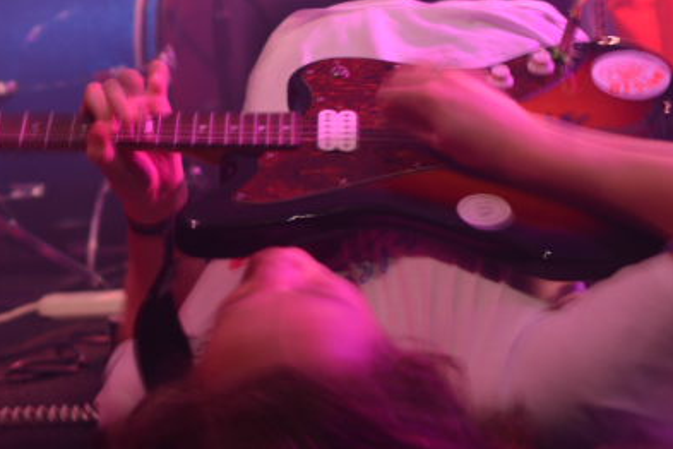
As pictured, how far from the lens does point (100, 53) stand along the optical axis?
86.9 inches

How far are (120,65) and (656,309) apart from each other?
5.90ft

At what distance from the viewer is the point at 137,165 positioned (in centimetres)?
107

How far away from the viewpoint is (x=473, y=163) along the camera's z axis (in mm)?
904

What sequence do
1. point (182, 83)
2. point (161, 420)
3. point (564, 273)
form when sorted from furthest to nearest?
point (182, 83), point (564, 273), point (161, 420)

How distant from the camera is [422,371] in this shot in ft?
2.54

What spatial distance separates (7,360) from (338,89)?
971 mm

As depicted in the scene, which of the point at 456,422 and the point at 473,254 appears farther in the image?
the point at 473,254

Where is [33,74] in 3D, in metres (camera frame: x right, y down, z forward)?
(-0.89, -0.44, 2.22)

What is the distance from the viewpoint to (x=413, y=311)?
3.04ft

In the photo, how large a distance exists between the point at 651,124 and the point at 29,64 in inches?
71.2

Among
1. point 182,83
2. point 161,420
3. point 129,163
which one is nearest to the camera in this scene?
point 161,420

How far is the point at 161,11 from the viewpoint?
222 cm

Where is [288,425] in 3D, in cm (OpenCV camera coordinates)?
(-4, 17, 67)

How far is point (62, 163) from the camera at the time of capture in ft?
7.89

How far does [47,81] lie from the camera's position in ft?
7.27

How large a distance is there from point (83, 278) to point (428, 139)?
1641mm

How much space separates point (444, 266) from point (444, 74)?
0.77ft

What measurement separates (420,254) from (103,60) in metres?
1.55

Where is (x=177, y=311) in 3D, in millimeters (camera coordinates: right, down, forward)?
(-212, 114, 1037)

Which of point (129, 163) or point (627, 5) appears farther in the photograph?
point (627, 5)

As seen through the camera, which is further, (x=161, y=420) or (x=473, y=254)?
(x=473, y=254)

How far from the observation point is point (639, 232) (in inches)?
34.2
